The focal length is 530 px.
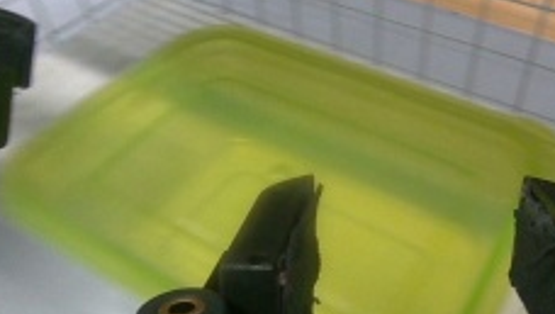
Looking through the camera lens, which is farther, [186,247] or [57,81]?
[57,81]

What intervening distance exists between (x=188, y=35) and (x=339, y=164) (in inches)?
4.64

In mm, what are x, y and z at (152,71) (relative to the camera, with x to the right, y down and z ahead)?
(-60, -42, 280)

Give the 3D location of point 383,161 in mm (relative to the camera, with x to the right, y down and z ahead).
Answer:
(46, 2, 223)

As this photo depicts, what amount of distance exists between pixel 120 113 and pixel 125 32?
0.071 m

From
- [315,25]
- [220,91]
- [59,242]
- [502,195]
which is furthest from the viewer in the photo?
[315,25]

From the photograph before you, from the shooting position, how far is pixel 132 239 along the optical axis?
21.3cm

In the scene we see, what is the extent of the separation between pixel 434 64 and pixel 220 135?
112mm

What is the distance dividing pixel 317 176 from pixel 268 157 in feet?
0.081

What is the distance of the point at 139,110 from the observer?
0.265 metres

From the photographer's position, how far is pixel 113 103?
0.269 m

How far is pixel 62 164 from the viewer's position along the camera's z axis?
0.246 metres

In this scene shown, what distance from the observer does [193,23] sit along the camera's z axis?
0.317m

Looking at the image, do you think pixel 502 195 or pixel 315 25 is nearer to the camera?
pixel 502 195

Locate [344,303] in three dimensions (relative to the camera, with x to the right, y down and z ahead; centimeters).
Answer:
(2.3, 5.1, 17.9)

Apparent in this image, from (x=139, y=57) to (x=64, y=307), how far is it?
0.463ft

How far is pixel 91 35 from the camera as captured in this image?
0.318 metres

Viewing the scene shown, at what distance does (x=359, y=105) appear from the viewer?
9.54 inches

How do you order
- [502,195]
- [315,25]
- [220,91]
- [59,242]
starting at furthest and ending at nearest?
[315,25], [220,91], [59,242], [502,195]

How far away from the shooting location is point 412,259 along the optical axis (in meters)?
0.188

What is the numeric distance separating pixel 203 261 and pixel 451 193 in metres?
0.101

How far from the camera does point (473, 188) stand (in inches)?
8.15
